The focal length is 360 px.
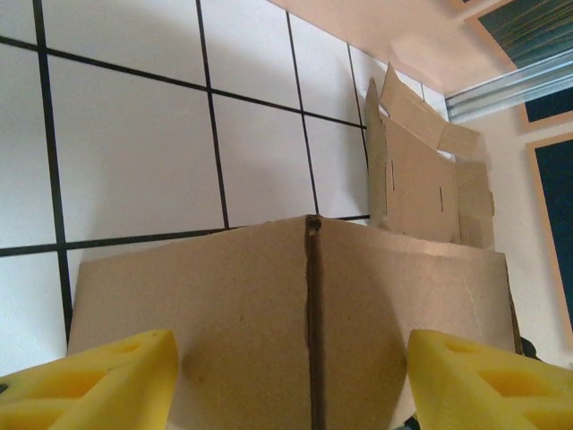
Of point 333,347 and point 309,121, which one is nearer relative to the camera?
point 333,347

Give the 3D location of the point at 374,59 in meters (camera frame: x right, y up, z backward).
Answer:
(0.112, 0.196, -0.438)

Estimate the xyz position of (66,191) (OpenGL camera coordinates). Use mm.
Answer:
(-109, 13, -176)

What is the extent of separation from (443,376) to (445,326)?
0.053 meters

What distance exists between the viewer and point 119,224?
19.2 centimetres

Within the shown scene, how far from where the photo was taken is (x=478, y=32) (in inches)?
16.39

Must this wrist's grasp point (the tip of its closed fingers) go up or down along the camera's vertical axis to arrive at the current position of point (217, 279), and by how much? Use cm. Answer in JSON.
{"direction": "up", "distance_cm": 1.8}

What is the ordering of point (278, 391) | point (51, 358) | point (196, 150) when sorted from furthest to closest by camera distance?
point (196, 150)
point (51, 358)
point (278, 391)

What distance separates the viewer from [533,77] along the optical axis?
1.762 feet

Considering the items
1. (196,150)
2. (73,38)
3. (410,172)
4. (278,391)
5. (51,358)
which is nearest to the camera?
(278,391)

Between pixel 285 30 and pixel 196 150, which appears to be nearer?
pixel 196 150

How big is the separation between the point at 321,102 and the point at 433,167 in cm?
25.6

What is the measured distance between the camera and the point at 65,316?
168 mm

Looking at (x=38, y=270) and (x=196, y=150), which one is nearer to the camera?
(x=38, y=270)

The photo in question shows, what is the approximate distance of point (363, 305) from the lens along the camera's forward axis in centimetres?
8.5

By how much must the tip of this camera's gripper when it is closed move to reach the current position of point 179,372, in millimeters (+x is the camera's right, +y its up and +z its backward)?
(-30, -8, -2)

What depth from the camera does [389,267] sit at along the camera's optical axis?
0.097 meters

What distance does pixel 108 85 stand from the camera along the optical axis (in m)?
0.199

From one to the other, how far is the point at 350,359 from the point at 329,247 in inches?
0.99

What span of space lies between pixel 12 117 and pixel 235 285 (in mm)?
153

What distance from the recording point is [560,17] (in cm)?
41.0

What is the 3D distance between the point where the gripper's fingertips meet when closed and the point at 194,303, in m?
0.029

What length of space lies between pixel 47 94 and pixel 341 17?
11.06 inches

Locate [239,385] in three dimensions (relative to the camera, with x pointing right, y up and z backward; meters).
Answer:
(-0.010, -0.038, -0.079)

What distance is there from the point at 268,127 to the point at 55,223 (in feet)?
0.553

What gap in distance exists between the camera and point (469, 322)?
0.475 ft

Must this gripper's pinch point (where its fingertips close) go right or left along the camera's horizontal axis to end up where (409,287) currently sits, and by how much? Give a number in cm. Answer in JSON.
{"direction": "right", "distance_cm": 3.6}
